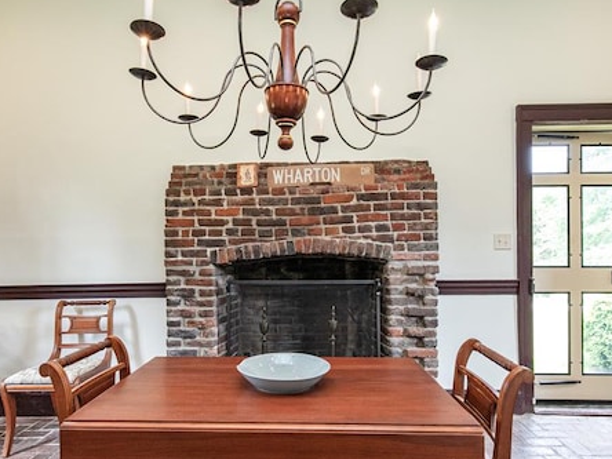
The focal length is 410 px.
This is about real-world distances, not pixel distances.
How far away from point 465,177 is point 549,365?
1469mm

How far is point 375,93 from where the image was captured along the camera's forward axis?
174cm

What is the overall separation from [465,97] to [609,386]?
221cm

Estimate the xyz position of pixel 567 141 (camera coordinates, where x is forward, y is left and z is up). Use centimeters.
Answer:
(293, -179, 60)

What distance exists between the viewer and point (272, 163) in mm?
2585

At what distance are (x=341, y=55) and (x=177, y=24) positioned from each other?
110 centimetres

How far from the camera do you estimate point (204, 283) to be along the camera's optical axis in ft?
8.29

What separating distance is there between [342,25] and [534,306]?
7.51 feet

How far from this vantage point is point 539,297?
114 inches

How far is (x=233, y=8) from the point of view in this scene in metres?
2.83

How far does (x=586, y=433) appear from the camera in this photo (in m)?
2.37

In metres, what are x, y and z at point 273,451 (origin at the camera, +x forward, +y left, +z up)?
(0.99, 0.08, -0.55)

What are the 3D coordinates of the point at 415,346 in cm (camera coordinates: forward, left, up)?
(250, -67, -72)

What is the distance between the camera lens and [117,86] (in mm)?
2745

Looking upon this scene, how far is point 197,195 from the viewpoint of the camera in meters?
2.57

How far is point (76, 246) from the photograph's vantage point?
106 inches

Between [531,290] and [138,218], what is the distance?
102 inches

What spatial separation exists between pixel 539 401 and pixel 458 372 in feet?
6.44
